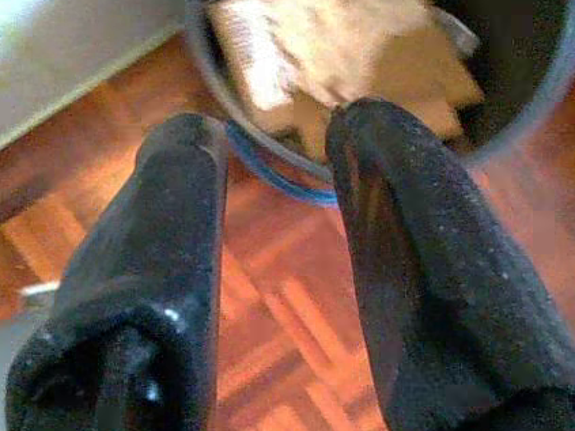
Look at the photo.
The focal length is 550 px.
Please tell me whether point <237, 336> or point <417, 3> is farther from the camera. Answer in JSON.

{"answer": "point <237, 336>"}

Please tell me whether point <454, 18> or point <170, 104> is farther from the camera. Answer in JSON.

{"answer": "point <170, 104>"}

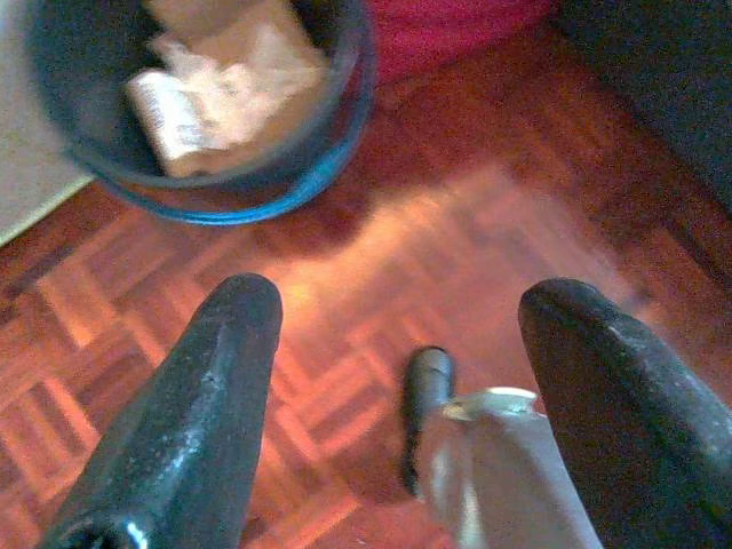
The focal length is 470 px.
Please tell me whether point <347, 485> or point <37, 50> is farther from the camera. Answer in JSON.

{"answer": "point <347, 485>"}

